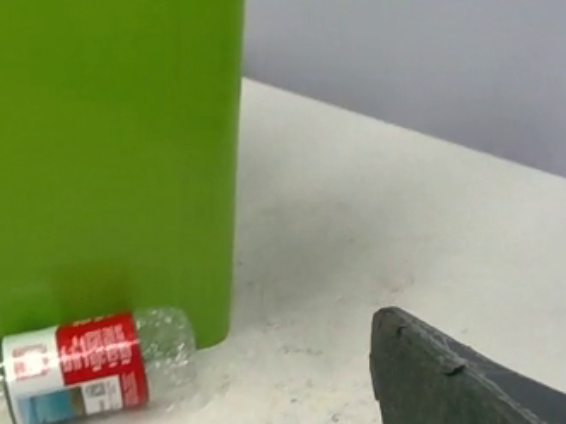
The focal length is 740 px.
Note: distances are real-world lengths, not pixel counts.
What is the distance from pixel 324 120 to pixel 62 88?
50.3 cm

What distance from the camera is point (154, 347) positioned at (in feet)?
1.57

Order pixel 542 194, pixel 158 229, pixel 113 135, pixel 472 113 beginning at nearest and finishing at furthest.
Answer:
pixel 113 135, pixel 158 229, pixel 542 194, pixel 472 113

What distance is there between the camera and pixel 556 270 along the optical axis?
0.66m

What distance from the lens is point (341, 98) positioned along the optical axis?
0.97 m

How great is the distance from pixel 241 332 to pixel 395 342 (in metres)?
0.45

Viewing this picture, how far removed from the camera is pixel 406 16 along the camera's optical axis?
870mm

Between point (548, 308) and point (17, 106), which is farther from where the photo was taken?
point (548, 308)

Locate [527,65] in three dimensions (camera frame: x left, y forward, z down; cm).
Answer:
(-24.8, 81.2, -15.0)

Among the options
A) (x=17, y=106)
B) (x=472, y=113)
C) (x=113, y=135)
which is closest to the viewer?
(x=17, y=106)

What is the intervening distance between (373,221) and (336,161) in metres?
0.11

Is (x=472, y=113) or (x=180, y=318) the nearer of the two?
(x=180, y=318)

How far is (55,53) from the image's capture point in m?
0.39

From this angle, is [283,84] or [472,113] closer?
[472,113]

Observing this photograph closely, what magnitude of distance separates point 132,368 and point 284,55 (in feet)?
2.03

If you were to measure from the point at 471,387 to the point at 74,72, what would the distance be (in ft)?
1.13

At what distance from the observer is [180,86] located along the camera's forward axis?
16.80 inches

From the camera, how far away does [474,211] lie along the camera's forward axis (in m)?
0.73

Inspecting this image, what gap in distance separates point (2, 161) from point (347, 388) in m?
0.28

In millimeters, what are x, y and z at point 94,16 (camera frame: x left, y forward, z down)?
(100, 386, -104)

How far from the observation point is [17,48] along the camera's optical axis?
384 millimetres

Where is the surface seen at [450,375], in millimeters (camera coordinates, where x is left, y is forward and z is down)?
(-23, 108, 23)

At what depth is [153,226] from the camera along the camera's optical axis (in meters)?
0.48
